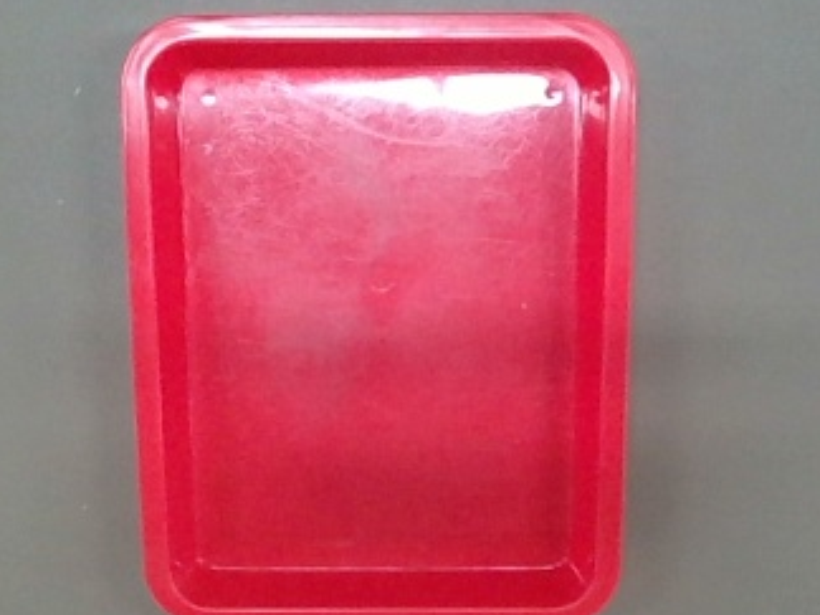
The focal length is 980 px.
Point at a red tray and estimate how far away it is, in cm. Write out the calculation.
Pixel: (383, 203)
Edge pixels: (135, 321), (626, 321)
Span in the image = 626 - 135 = 491 px
Actual span ≈ 26.1 cm
Distance = focal length × actual span / span in the image = 980 × 26.1 / 491 = 52.1 cm
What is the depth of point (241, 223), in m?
0.540
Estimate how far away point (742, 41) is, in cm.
52.4
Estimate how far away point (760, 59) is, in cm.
52.5
